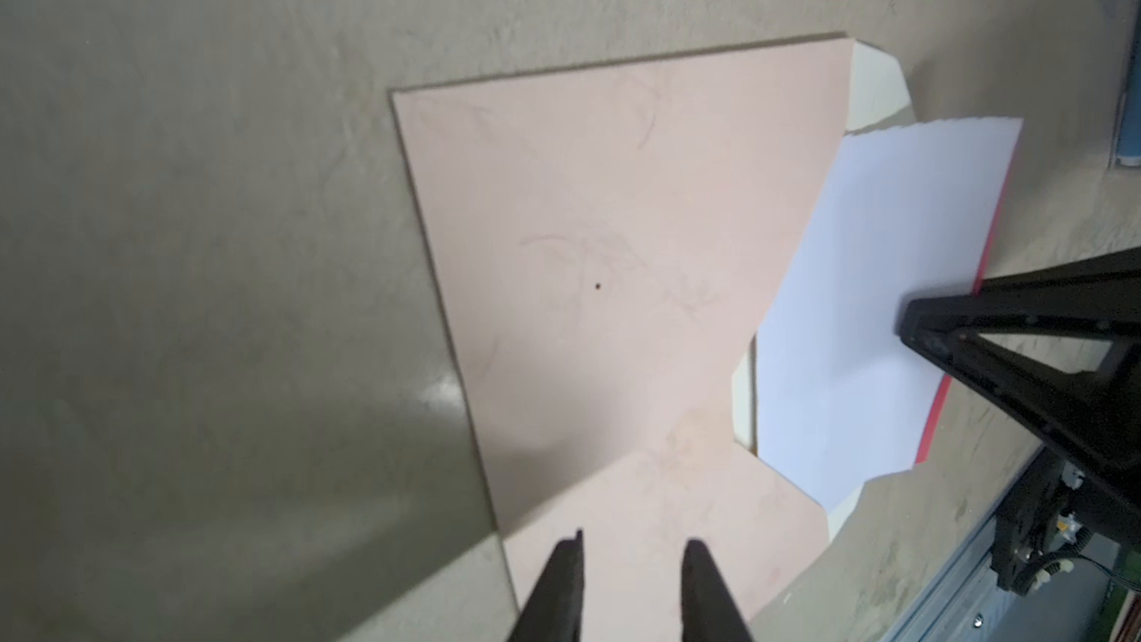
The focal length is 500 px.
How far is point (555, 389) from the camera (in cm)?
10.4
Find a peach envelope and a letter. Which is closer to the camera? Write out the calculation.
Peach envelope: pixel (609, 253), depth ≈ 10.4 cm
Letter: pixel (874, 283), depth ≈ 16.0 cm
Compare the depths: 10.4 < 16.0
Closer: peach envelope
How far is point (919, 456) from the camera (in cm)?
21.1
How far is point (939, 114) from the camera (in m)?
0.163
